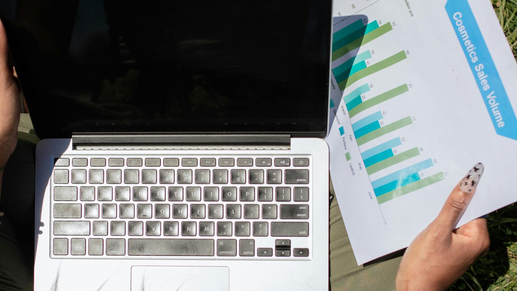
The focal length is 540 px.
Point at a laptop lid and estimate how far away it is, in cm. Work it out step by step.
Position in the image: (169, 45)
Edges: (7, 33), (327, 52)
Size in the image = √((327 − 7)² + (52 − 33)²) = 321 px
Actual size ≈ 29.8 cm
Depth = focal length × actual size ÷ size in the image = 540 × 29.8 ÷ 321 = 50.1 cm
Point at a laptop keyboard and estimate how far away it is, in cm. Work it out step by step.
Position in the image: (181, 207)
Edges: (53, 207), (309, 207)
Size in the image = 309 − 53 = 256 px
Actual size ≈ 26.8 cm
Depth = focal length × actual size ÷ size in the image = 540 × 26.8 ÷ 256 = 56.5 cm
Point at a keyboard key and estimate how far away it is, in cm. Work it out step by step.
Position in the image: (170, 247)
Edges: (128, 247), (213, 247)
Size in the image = 213 − 128 = 85 px
Actual size ≈ 8.9 cm
Depth = focal length × actual size ÷ size in the image = 540 × 8.9 ÷ 85 = 56.5 cm
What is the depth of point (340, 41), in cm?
60.4
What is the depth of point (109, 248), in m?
0.565
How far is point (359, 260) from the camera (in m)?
0.595
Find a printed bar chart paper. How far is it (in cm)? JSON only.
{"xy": [424, 95], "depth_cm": 56.2}
